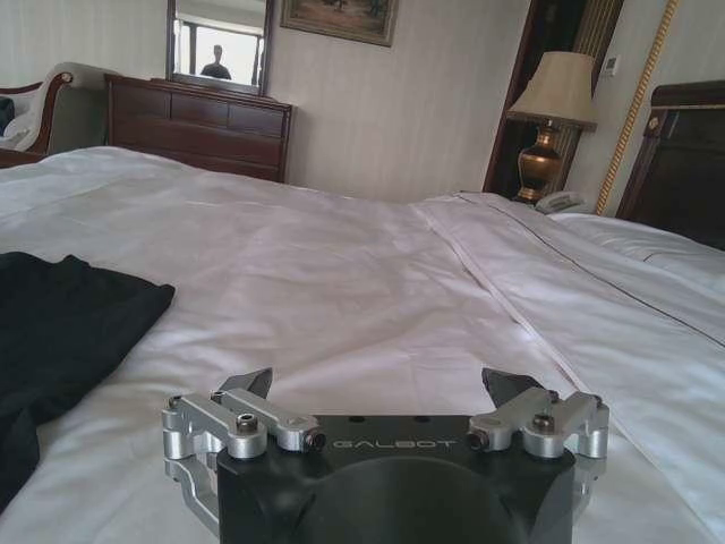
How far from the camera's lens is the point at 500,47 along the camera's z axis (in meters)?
3.28

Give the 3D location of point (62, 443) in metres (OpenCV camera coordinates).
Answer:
(-0.225, 0.129, 0.337)

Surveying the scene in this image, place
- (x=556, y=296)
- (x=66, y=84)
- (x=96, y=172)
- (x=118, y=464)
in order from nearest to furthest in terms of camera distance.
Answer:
(x=118, y=464), (x=556, y=296), (x=96, y=172), (x=66, y=84)

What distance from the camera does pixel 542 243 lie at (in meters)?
0.97

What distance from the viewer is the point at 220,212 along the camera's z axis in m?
1.00

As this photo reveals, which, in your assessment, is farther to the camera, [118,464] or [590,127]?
[590,127]

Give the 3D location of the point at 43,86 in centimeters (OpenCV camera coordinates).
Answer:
(-179.4, -107.9, 251.7)

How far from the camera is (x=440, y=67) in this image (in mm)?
3303

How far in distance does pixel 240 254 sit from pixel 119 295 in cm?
24.9

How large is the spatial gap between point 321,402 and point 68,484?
21.6cm

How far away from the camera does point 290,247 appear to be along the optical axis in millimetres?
833

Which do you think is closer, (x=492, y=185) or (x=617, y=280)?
(x=617, y=280)

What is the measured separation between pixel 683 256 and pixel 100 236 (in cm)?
138.3

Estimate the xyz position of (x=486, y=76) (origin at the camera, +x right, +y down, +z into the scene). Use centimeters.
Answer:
(98.3, -150.7, 334.5)

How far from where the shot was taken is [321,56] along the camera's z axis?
3.23 metres

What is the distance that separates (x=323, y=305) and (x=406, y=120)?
10.051ft

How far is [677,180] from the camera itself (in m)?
1.62

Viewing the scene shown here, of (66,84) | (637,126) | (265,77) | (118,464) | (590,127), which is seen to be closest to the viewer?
(118,464)

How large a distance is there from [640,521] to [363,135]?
335.3 cm

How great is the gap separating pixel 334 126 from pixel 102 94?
1574 mm

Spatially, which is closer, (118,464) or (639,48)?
(118,464)

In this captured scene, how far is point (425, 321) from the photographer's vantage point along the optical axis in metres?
0.66

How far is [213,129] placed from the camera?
2.89 metres
